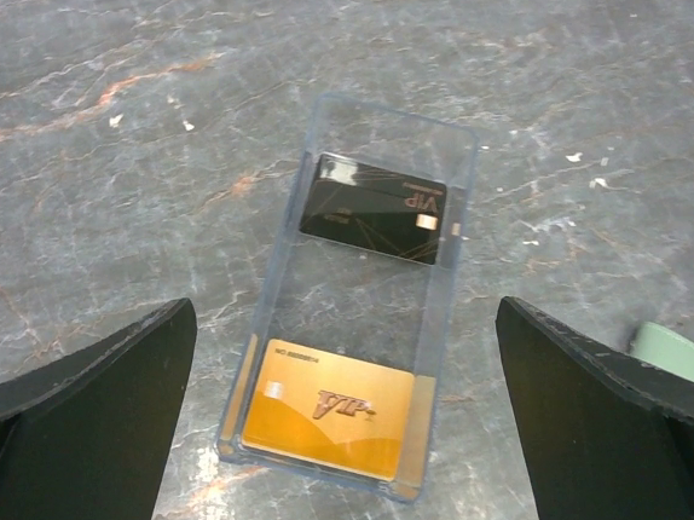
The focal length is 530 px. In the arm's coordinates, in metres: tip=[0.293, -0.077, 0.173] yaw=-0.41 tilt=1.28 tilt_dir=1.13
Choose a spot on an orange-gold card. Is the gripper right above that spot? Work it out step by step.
Orange-gold card: at (328, 406)
Spot straight below the gripper: (323, 389)
Offset right in the image ~ 0.003 m
Offset up in the image ~ -0.010 m
Image right, in the arm's axes = (cos(yaw), sin(yaw)) = (cos(-0.41), sin(-0.41)) = (0.917, -0.399)
Image up, in the arm's axes = (-sin(yaw), cos(yaw)) = (0.399, 0.917)
Move = offset right * image right + offset up * image up = 0.003 * (0.917, -0.399) + (-0.010) * (0.399, 0.917) = (-0.001, -0.010) m
Target = tip + move = (0.293, -0.077) + (-0.001, -0.010) = (0.292, -0.087) m
Length of the move = sqrt((-0.001)**2 + (-0.010)**2) = 0.010 m
Lined up (within 0.02 m)? 0.010 < 0.02, so yes
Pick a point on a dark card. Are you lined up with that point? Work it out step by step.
Dark card: at (374, 208)
Spot straight below the gripper: (323, 389)
Offset right in the image ~ 0.030 m
Offset up in the image ~ 0.109 m
Image right, in the arm's axes = (cos(yaw), sin(yaw)) = (cos(-0.41), sin(-0.41)) = (0.917, -0.399)
Image up, in the arm's axes = (-sin(yaw), cos(yaw)) = (0.399, 0.917)
Move = offset right * image right + offset up * image up = 0.030 * (0.917, -0.399) + 0.109 * (0.399, 0.917) = (0.071, 0.088) m
Target = tip + move = (0.293, -0.077) + (0.071, 0.088) = (0.364, 0.011) m
Length of the move = sqrt(0.071**2 + 0.088**2) = 0.113 m
Lined up (within 0.02 m)? 0.113 >= 0.02, so no
